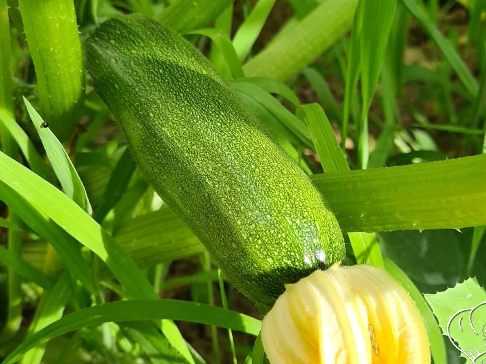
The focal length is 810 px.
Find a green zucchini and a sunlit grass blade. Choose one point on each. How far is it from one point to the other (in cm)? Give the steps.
Green zucchini: at (212, 160), depth ≈ 37.5 cm
Sunlit grass blade: at (133, 315), depth ≈ 38.2 cm
Difference in the image plane ≈ 8.3 cm
Depth difference = 38.2 - 37.5 = 0.7 cm
Straight-line distance = √(difference in the image plane² + depth difference²) = √(8.3² + 0.7²) = 8.3 cm
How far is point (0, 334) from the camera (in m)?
0.465
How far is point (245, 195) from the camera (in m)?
0.366
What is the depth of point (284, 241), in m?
0.364
